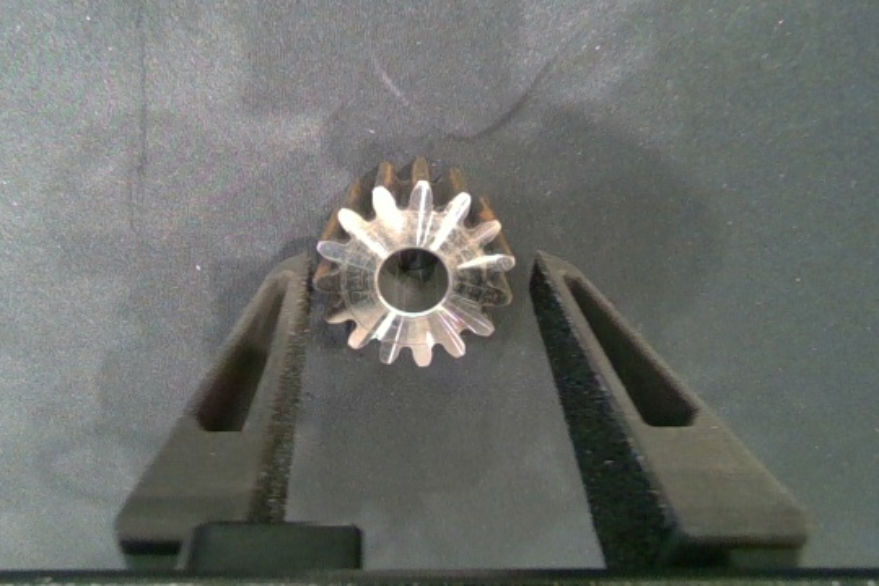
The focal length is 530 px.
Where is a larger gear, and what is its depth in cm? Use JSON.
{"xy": [414, 249], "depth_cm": 11.2}
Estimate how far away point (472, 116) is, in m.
0.12
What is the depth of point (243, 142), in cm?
12.5
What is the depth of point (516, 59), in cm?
11.4
